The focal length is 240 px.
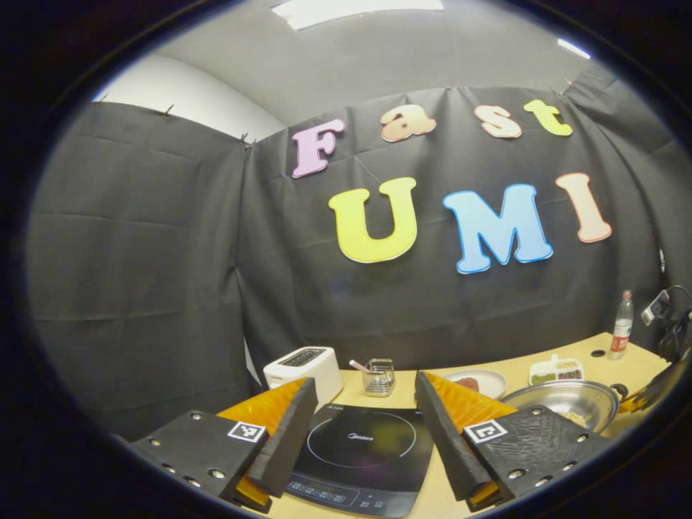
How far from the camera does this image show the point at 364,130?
920 mm

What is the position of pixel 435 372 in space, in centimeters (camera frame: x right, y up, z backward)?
(29.8, -43.8, -65.5)

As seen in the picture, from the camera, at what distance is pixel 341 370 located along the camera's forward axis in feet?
2.69

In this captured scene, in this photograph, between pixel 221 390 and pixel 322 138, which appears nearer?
pixel 221 390

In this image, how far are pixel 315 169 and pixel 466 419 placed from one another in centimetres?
110.2

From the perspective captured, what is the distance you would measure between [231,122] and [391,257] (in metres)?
1.94

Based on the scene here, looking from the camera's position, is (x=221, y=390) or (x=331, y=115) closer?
(x=221, y=390)

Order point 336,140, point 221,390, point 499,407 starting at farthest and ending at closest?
1. point 336,140
2. point 221,390
3. point 499,407

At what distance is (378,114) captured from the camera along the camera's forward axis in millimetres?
907

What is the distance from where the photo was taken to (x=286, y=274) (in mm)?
955

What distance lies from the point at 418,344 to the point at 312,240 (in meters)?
0.62

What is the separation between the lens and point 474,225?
28.03 inches

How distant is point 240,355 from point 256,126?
7.196 feet

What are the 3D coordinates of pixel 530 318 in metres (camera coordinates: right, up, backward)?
(0.648, -0.239, -0.596)

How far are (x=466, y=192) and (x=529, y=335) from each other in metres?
0.64

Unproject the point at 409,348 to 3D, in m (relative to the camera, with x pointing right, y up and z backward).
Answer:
(0.228, -0.371, -0.762)

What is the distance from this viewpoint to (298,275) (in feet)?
3.06

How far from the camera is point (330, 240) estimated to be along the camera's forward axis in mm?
899

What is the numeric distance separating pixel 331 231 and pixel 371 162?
37.0 centimetres

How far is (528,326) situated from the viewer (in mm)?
596

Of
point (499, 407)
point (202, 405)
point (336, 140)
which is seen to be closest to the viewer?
point (499, 407)

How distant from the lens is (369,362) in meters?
0.66

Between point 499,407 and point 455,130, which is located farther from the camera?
point 455,130
